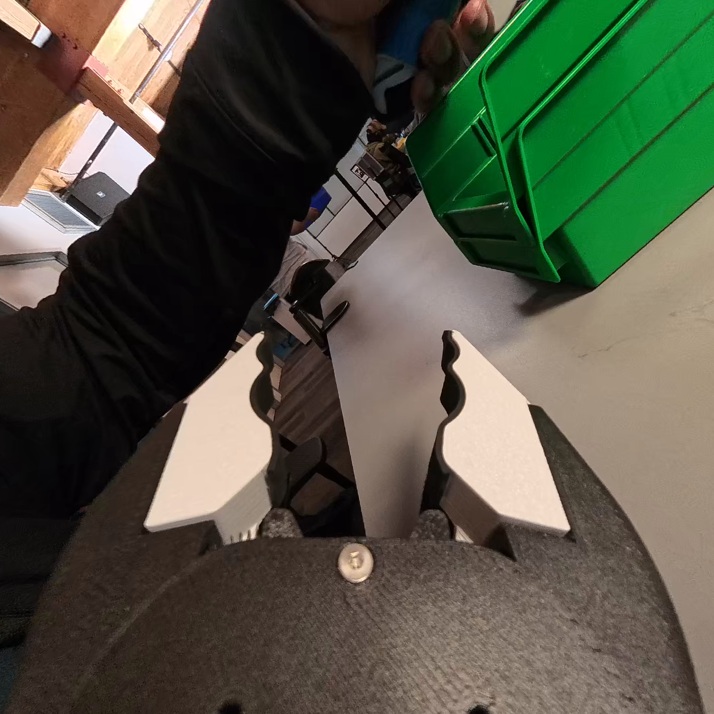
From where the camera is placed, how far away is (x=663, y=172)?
0.482ft

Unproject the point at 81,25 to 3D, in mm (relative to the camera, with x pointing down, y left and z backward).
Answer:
(-2349, 1952, -2120)

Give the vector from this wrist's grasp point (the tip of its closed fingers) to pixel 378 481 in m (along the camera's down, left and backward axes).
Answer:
(0.099, -0.016, -0.050)

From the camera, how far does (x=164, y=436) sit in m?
0.077

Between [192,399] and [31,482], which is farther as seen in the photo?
[31,482]

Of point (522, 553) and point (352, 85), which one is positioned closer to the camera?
point (522, 553)

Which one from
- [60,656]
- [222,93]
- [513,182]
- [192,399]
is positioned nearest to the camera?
[60,656]

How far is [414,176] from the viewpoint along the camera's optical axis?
12.003ft

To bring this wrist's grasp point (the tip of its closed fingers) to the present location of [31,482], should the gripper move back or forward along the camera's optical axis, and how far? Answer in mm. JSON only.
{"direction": "forward", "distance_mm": 76}

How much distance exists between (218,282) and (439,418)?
0.660 feet

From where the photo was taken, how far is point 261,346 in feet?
0.388

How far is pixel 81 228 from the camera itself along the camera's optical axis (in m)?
3.066

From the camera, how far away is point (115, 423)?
27.1cm

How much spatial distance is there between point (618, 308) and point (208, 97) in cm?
24.9

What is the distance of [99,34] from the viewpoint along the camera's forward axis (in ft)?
7.063

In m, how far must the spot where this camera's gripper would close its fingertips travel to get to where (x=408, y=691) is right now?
0.129

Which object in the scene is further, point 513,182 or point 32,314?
point 32,314

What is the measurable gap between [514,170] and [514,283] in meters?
0.114

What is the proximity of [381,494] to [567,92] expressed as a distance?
0.221m

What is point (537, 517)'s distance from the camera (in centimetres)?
6.2

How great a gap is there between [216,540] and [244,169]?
0.206 meters

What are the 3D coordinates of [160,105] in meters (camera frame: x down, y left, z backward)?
(-3.354, 2.611, -3.987)

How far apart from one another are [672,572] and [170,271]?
1.025ft

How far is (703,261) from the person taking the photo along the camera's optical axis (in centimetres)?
14.0

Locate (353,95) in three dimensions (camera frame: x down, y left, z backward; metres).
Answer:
(-0.149, 0.002, -0.171)

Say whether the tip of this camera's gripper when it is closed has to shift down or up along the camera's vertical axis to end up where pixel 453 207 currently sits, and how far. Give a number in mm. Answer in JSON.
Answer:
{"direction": "up", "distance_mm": 85}

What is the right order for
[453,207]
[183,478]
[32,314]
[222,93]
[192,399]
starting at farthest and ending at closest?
[32,314], [453,207], [222,93], [192,399], [183,478]
